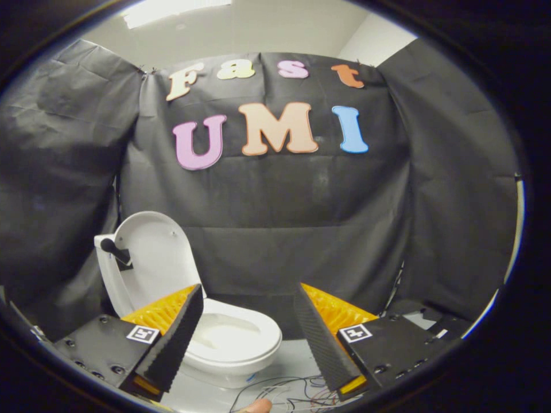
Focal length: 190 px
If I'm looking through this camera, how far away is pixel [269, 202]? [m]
0.833 meters.
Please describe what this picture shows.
A fisheye view shows a two-jawed gripper with yellow and black fingers in front of a white toilet with its lid raised, with colourful letters mounted on a dark backdrop behind it.
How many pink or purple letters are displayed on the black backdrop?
There are two pink or purple letters on the backdrop.
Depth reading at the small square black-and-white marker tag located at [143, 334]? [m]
0.048 meters.
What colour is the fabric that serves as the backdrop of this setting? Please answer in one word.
Black
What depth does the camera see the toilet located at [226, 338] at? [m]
0.453 meters.
